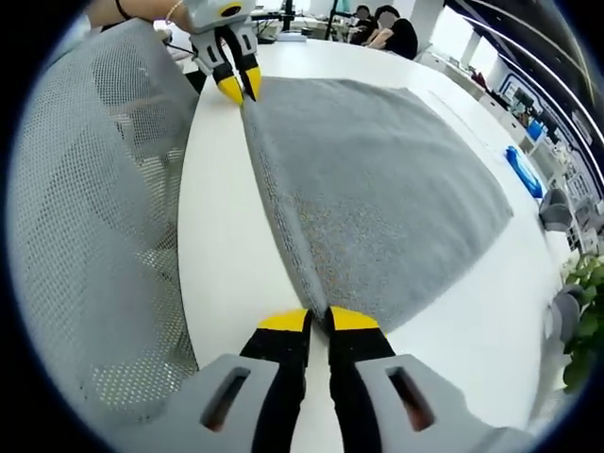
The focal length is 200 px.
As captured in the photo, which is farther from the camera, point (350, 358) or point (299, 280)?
point (299, 280)

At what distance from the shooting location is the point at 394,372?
0.051 metres

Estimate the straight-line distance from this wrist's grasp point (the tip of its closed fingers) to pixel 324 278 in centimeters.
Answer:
1.6

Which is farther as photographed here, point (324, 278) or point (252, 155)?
point (252, 155)

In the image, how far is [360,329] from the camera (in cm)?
8.2

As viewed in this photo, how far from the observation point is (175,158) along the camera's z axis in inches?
6.53

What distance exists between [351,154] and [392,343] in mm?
177

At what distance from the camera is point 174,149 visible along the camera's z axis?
0.558ft

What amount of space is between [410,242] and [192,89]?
36.7 cm

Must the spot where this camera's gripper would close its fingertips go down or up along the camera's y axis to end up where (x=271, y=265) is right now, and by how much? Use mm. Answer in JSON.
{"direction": "up", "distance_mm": 24}

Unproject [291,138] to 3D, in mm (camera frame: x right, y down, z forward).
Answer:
(-23, -87, 198)

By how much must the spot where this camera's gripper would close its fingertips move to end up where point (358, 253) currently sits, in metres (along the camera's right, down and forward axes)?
(0.023, -0.031, 0.018)

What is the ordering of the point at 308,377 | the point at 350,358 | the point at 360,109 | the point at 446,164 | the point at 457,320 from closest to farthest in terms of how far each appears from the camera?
the point at 350,358 < the point at 308,377 < the point at 457,320 < the point at 446,164 < the point at 360,109

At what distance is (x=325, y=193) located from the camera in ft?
0.546

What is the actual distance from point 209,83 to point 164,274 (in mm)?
338

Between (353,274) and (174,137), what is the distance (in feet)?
0.781

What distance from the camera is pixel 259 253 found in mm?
137

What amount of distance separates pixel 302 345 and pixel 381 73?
22.91 inches

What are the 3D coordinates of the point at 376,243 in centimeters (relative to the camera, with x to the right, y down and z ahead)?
(5.0, 1.8, 15.1)

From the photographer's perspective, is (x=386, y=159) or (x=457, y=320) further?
(x=386, y=159)

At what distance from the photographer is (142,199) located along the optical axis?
12.1 centimetres

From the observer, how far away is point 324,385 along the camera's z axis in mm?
98

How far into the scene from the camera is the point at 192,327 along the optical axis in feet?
0.338

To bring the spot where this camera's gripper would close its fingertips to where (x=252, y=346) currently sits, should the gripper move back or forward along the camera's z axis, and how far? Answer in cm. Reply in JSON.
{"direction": "back", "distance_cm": 6.1}

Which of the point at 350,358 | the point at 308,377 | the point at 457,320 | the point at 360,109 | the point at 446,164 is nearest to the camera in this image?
the point at 350,358

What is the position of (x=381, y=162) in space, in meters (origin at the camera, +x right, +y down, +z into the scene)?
(0.073, -0.061, 0.196)

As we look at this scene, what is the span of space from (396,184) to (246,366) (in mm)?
190
